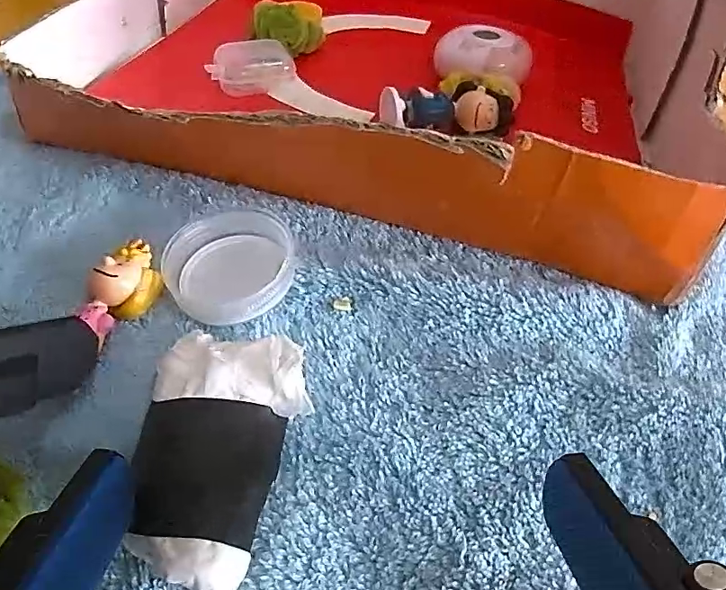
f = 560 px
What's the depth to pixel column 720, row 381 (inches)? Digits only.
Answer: 6.2
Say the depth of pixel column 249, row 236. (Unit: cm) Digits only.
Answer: 17.9
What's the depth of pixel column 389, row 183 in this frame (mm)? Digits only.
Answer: 168
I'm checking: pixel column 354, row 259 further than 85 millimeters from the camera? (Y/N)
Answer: Y
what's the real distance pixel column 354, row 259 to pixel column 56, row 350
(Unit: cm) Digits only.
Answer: 9.5
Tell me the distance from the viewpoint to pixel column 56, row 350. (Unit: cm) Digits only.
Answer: 11.1
